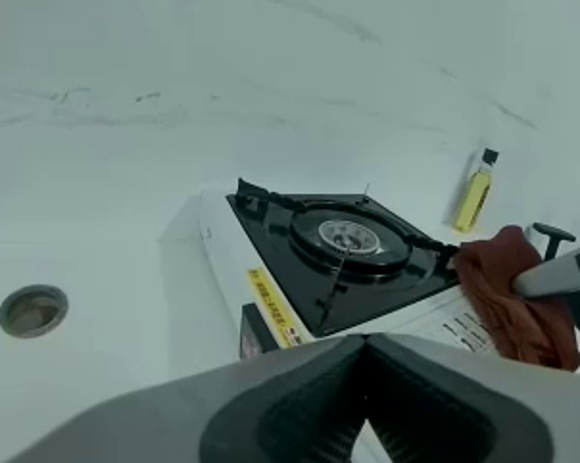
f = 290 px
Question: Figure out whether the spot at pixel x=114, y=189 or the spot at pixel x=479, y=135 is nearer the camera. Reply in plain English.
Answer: The spot at pixel x=114, y=189 is in front.

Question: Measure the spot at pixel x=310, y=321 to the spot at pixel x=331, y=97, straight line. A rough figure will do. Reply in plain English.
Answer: roughly 30 cm

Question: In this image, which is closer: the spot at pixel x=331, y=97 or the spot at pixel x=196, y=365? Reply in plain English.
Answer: The spot at pixel x=196, y=365 is in front.

